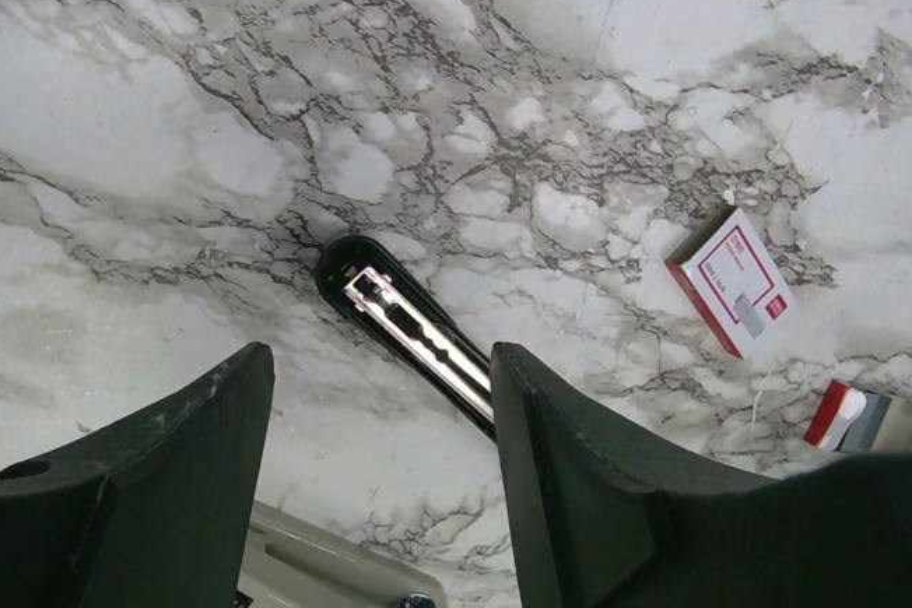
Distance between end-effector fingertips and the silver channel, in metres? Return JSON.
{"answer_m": 0.065}
